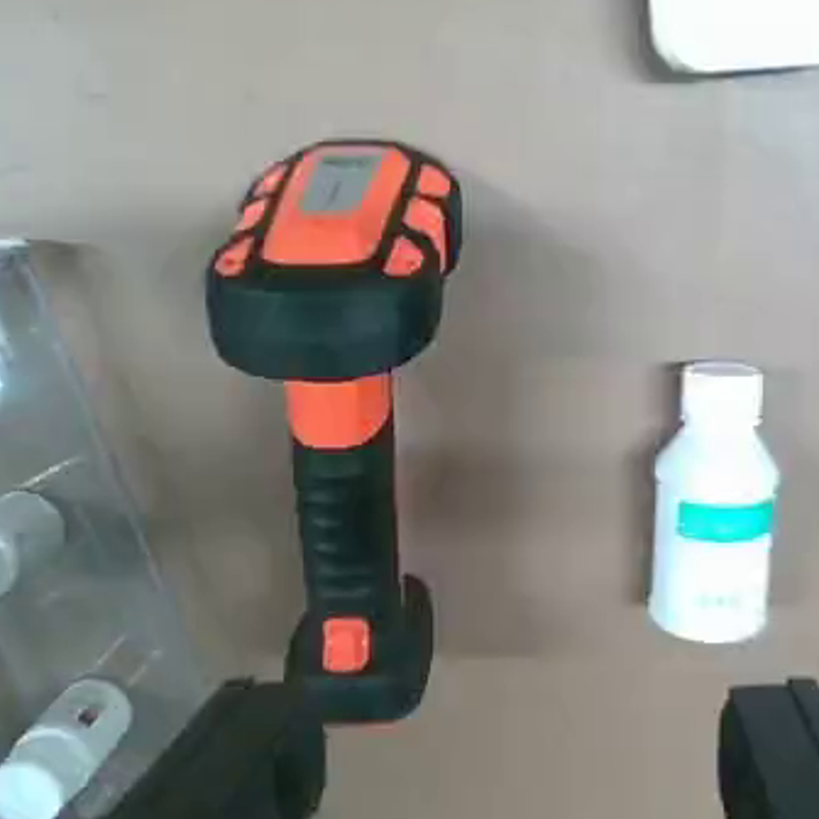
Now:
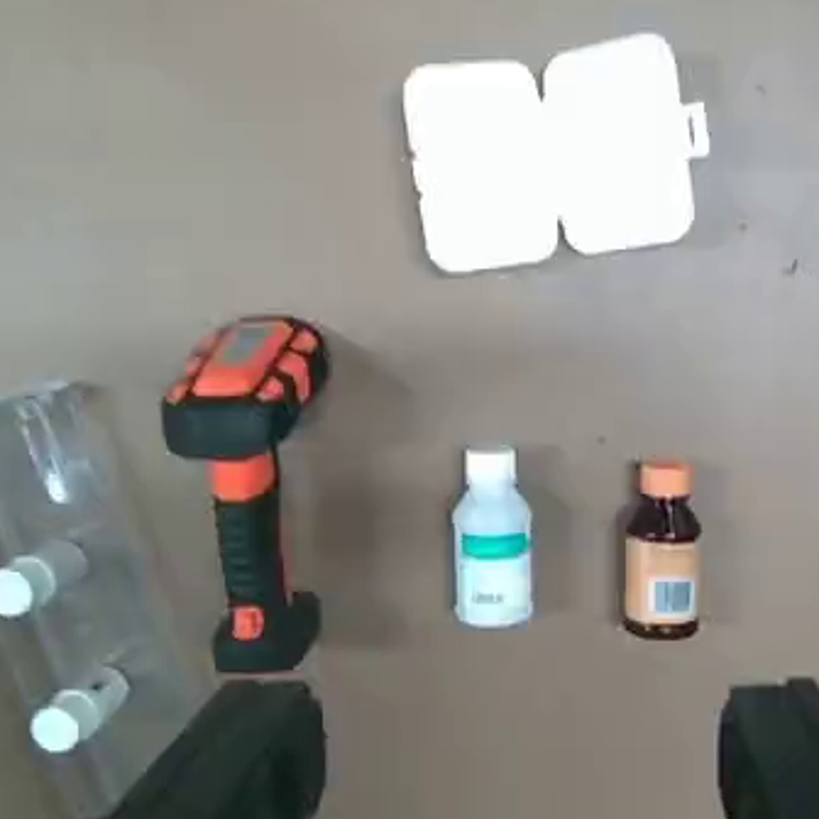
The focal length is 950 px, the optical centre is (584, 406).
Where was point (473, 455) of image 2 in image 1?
[694, 378]
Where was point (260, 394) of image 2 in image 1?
[386, 266]
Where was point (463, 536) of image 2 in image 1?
[679, 504]
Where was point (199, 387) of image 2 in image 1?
[273, 250]
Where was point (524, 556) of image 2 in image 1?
[766, 535]
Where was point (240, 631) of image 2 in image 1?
[335, 659]
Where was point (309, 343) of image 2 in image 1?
[440, 185]
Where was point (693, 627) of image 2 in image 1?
out of view
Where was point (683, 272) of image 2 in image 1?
out of view
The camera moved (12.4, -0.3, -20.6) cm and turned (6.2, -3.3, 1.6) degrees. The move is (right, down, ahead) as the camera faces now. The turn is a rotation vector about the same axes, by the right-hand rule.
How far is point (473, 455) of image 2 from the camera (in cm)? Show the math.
Same point in image 1: (694, 378)
Lens distortion: small
Without the rotation = (694, 378) rotated by (-6.2, 3.3, -1.6) degrees = (751, 477)
Shift in x = 751 - 473 = 278 px
Pixels from centre = 751 - 584 = 167 px
Depth = (focal length · move right - pixels from centre · move ahead) / shift = (950 · 12.4 - 167 · (-20.6)) / 278 = (11780 - (-3440.2)) / 278 = 15220.2 / 278 = 54.7 cm
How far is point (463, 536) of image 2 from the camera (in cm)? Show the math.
Same point in image 1: (679, 504)
Lens distortion: small
Without the rotation = (679, 504) rotated by (-6.2, 3.3, -1.6) degrees = (741, 607)
Shift in x = 741 - 463 = 278 px
Pixels from centre = 741 - 584 = 157 px
Depth = (focal length · move right - pixels from centre · move ahead) / shift = (950 · 12.4 - 157 · (-20.6)) / 278 = (11780 - (-3234.2)) / 278 = 15014.2 / 278 = 54.0 cm
